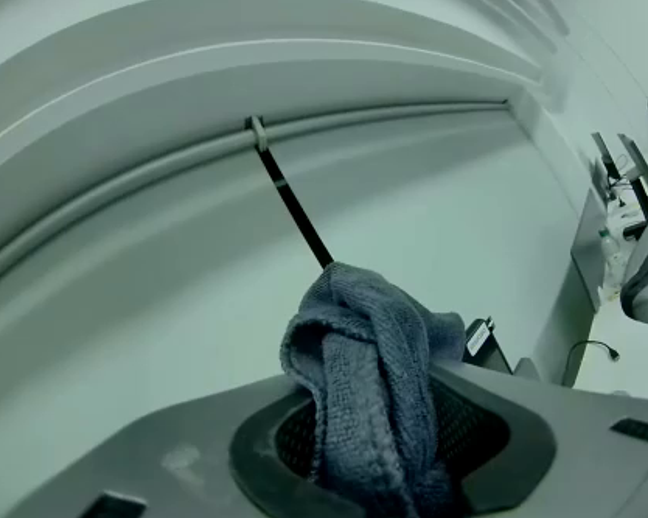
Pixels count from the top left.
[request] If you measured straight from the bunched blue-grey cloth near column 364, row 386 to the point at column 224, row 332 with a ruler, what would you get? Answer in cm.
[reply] Approx. 46.0 cm.
